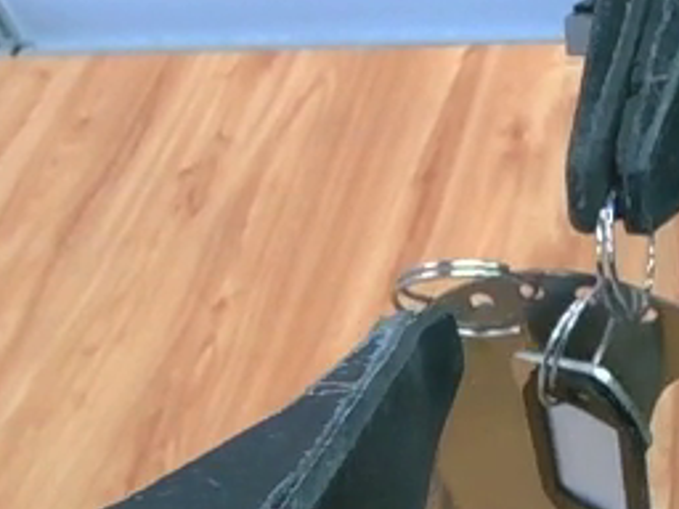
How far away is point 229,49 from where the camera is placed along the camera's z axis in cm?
96.4

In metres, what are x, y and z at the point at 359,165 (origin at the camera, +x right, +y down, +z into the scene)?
(0.016, -0.063, 0.822)

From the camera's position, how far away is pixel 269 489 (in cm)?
9.3

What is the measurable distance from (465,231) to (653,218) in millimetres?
581

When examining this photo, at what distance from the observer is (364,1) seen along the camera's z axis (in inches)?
38.17

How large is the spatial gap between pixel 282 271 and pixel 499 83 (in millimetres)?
217

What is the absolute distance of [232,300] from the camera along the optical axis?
0.766 metres

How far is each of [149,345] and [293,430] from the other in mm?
664

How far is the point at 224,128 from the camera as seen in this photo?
894 millimetres

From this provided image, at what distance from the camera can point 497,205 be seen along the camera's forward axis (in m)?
0.755

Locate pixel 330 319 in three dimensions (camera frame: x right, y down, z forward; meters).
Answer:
(-0.003, 0.040, 0.731)

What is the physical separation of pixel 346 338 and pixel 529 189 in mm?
159

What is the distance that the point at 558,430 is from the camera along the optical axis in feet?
0.582

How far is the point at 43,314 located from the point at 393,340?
702mm

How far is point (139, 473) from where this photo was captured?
693 mm

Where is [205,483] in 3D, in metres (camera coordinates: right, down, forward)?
(-0.010, 0.018, 0.096)

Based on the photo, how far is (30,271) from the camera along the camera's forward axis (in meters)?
0.840

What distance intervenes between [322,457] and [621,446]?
8.7cm
